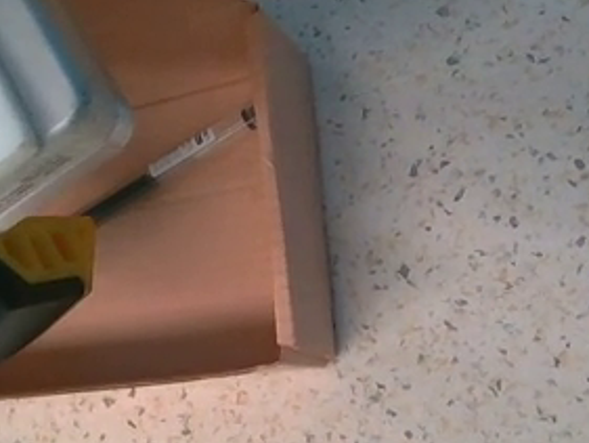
distance the point at [177, 297] and the paper box at pixel [210, 276]
1.4 cm

Please estimate how far the speckled table at pixel [587, 97] lies from the point at [497, 280].
[A] 5.9 cm
[B] 8.9 cm
A

Quick one: depth of the paper box at pixel [210, 276]?
[A] 27.4 cm
[B] 15.6 cm
A

